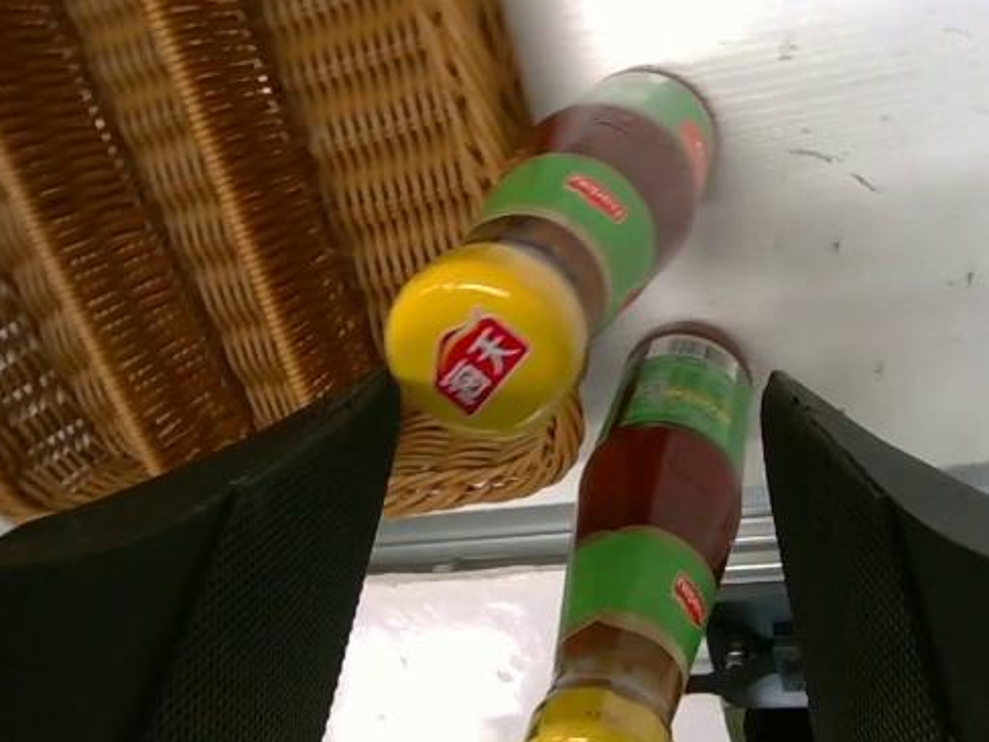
1. find the forward offset of the wicker tray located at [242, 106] from the fingertips along the approach axis
A. 2 inches B. 4 inches C. 10 inches D. 6 inches
D
2. Which way should the end effector shift to line up with the wicker tray, left or right?
A. left B. right
A
